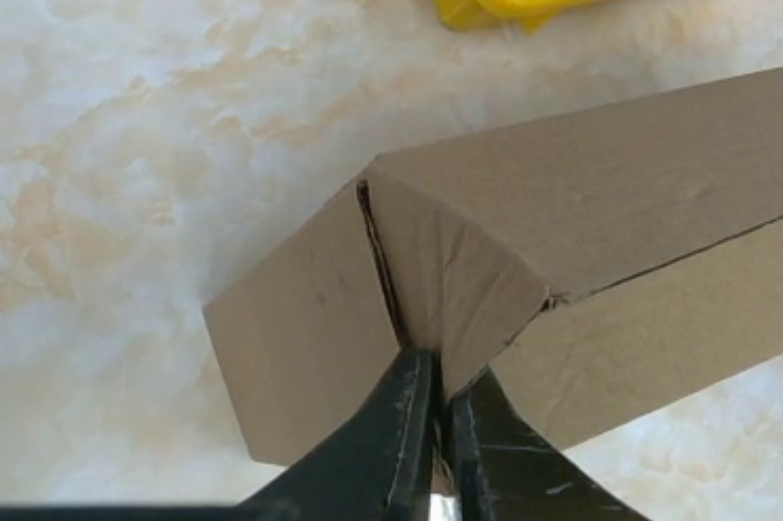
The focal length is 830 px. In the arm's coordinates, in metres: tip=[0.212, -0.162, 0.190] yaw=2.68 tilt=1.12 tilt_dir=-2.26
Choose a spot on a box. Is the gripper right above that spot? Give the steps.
Box: at (619, 256)
Where the gripper would land: (308, 389)
Offset right in the picture ≈ 0.021 m
Offset up in the picture ≈ 0.017 m
Picture right, in the arm's axes = (cos(yaw), sin(yaw)) = (cos(2.68), sin(2.68)) = (-0.895, 0.445)
Picture up, in the arm's axes = (-sin(yaw), cos(yaw)) = (-0.445, -0.895)
Move = offset right × picture right + offset up × picture up = 0.021 × (-0.895, 0.445) + 0.017 × (-0.445, -0.895) = (-0.026, -0.006) m
Target = tip + move = (0.212, -0.162) + (-0.026, -0.006) = (0.186, -0.168) m
Length of the move = √((-0.026)² + (-0.006)²) = 0.027 m
Lined up (within 0.02 m)? 0.027 ≥ 0.02, so no
